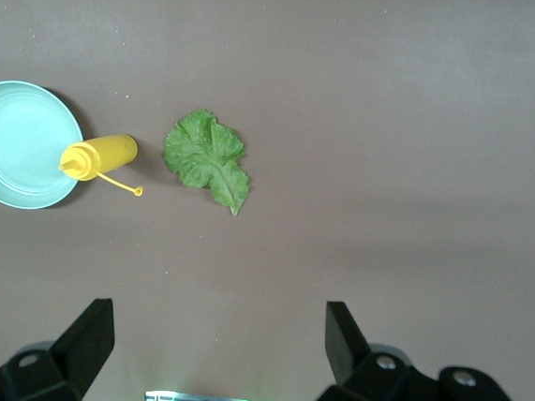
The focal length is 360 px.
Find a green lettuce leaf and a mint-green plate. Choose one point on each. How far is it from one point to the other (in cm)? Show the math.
Green lettuce leaf: pixel (203, 150), depth ≈ 55.5 cm
Mint-green plate: pixel (16, 129), depth ≈ 56.9 cm
Gap across the image ≈ 30.1 cm
Depth gap = 56.9 − 55.5 = 1.4 cm
Straight-line distance = √(gap across the image² + depth gap²) = √(30.1² + 1.4²) = 30.1 cm
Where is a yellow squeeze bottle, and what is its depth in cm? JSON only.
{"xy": [87, 159], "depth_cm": 42.6}
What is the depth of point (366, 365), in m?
0.104
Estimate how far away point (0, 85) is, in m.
0.539
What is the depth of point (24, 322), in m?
0.646
